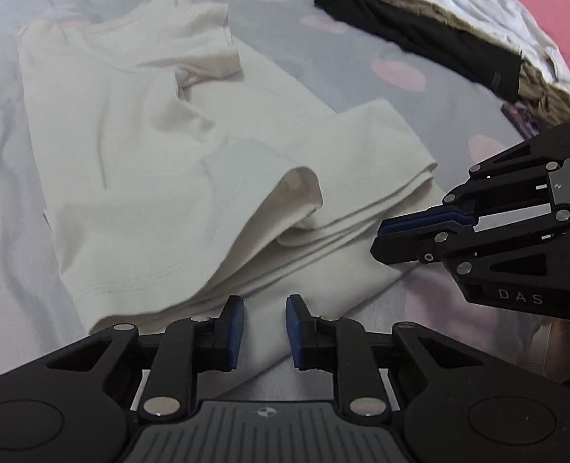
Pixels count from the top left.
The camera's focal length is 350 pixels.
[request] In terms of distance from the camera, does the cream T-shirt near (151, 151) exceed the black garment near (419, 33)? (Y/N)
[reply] N.
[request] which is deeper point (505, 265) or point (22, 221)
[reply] Point (22, 221).
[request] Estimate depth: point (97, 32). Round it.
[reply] 35 centimeters.
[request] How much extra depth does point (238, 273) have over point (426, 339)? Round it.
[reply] 8 centimeters.
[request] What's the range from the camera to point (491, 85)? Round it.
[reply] 39 centimeters.
